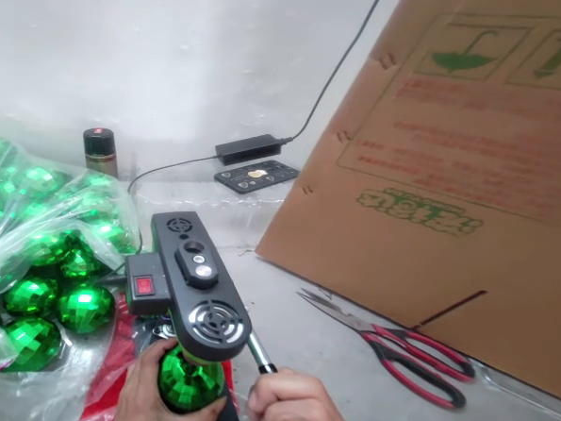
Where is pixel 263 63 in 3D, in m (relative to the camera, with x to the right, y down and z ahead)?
(-0.030, -0.395, 0.618)

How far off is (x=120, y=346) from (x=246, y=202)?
1.082ft

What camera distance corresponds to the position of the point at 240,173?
55.3 cm

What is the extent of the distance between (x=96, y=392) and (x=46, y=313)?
0.434 ft

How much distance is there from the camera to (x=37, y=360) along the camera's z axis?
0.263 meters

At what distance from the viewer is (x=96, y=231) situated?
32.8 cm

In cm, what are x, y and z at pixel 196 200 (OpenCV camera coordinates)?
(-13.0, -2.0, 47.3)

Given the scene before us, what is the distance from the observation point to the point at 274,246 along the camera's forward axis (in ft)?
1.704

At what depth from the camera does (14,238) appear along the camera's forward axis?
0.261 metres

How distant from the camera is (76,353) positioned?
0.318 metres

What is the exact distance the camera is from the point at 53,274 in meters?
0.347

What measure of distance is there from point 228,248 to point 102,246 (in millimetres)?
274

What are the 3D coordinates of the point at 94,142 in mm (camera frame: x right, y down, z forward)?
(-330, -170, 467)

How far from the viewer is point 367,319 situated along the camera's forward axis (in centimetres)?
53.1

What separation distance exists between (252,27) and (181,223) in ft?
1.816

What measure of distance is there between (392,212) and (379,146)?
109 millimetres

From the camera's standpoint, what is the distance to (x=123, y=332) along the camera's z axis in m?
0.348
